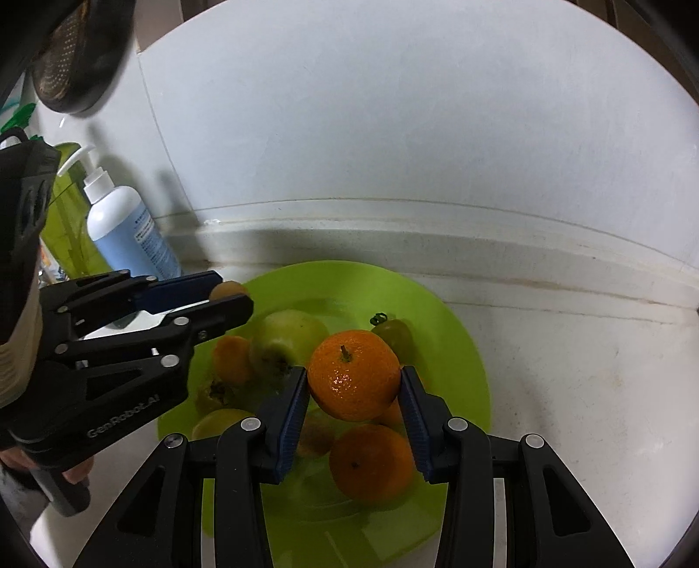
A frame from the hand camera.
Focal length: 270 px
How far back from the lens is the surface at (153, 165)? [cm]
roughly 19.3 centimetres
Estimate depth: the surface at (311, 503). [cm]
roughly 12.0 centimetres
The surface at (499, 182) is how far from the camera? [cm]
roughly 16.3 centimetres
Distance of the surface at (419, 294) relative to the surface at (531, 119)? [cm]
roughly 15.3 centimetres
